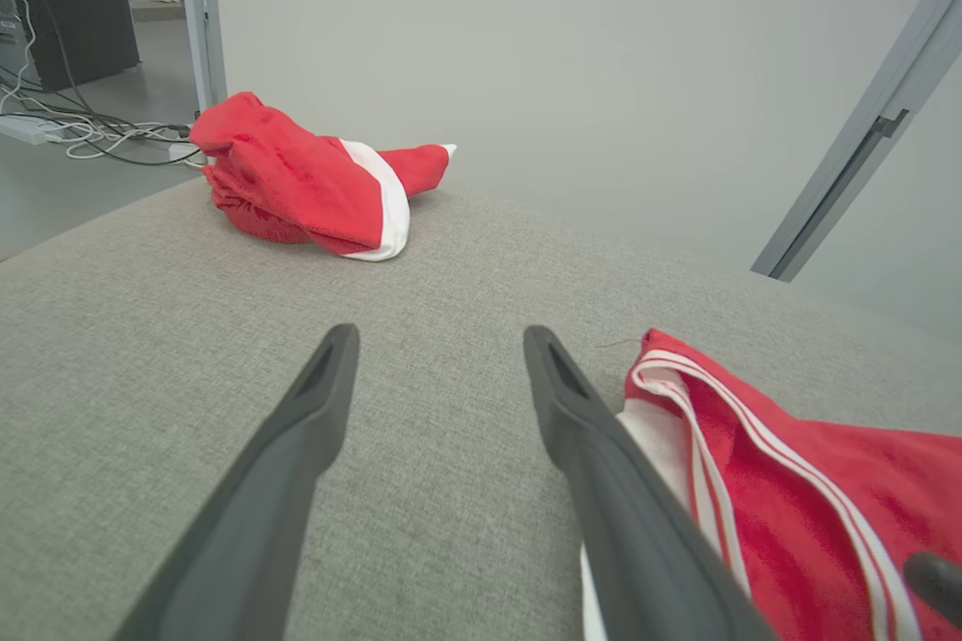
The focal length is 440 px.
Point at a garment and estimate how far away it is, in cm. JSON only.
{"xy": [308, 188], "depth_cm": 27.5}
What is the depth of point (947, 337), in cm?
61.2
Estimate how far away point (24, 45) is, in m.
1.192
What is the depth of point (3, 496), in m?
0.153
